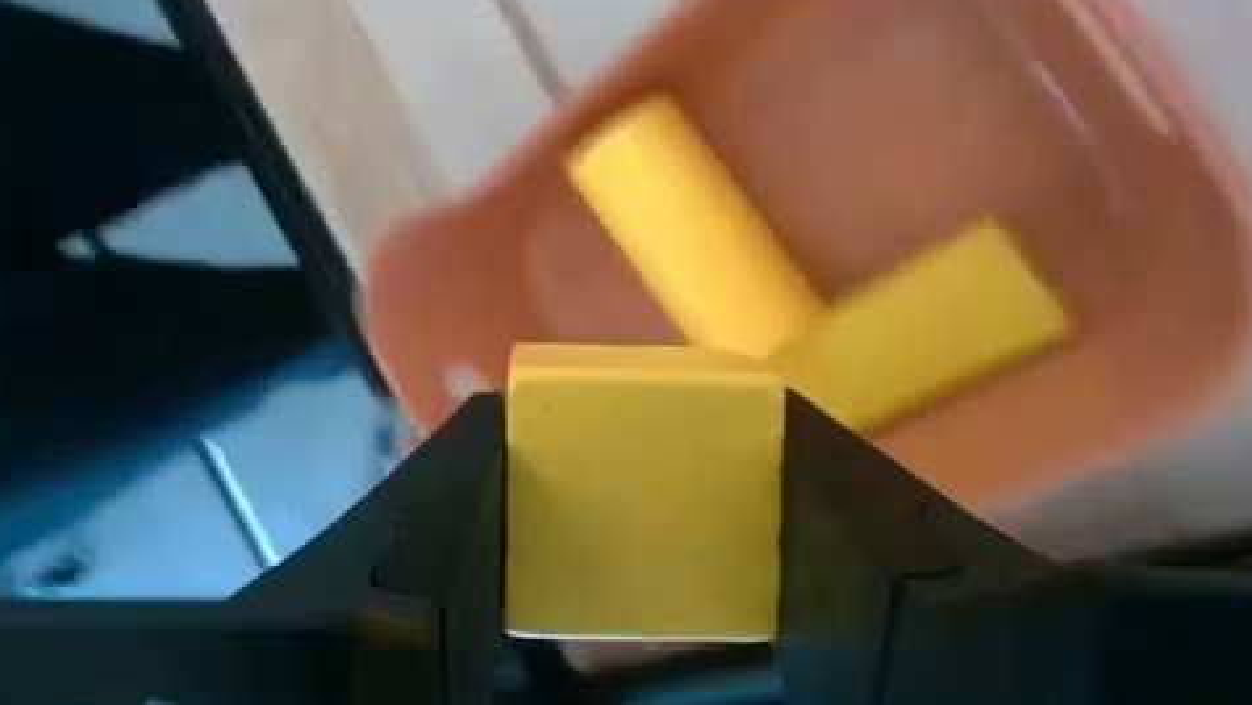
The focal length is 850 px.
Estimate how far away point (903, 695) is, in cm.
6.1
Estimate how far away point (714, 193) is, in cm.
19.2
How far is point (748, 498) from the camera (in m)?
0.087
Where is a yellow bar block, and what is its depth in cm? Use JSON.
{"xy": [950, 319], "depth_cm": 17.5}
